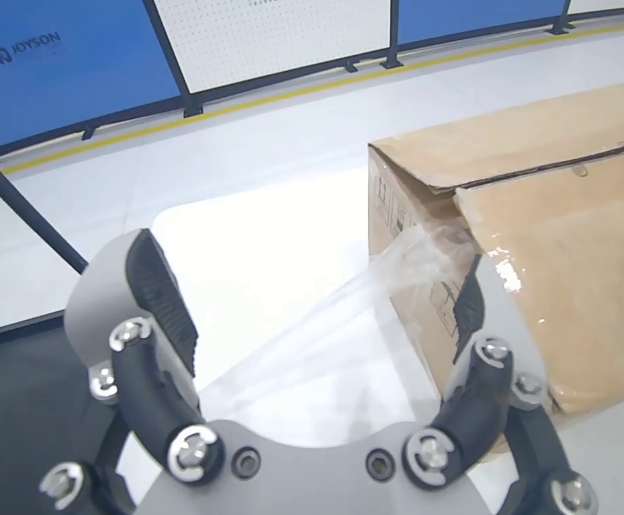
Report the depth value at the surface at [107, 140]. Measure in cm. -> 201.7 cm
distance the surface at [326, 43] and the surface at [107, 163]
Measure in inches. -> 62.6 in
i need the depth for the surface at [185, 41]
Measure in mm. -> 1833 mm
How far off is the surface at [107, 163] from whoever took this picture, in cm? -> 185.0 cm
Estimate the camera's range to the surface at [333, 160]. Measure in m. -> 1.591 m
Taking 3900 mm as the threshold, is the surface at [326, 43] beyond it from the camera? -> No
